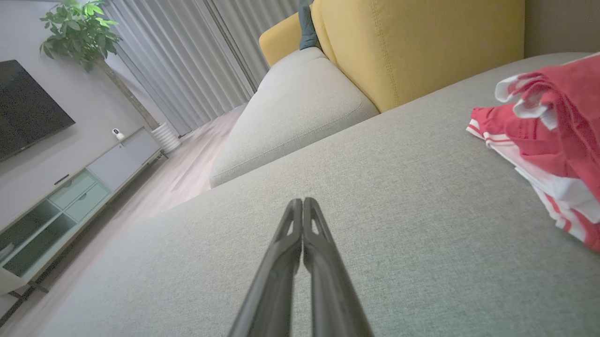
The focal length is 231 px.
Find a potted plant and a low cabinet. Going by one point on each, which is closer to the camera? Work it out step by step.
Potted plant: at (80, 32), depth ≈ 244.5 cm
Low cabinet: at (70, 197), depth ≈ 188.0 cm
Comparison: 188.0 < 244.5
Closer to the camera: low cabinet
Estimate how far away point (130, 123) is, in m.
3.121
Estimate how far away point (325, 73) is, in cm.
99.8
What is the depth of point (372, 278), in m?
0.194
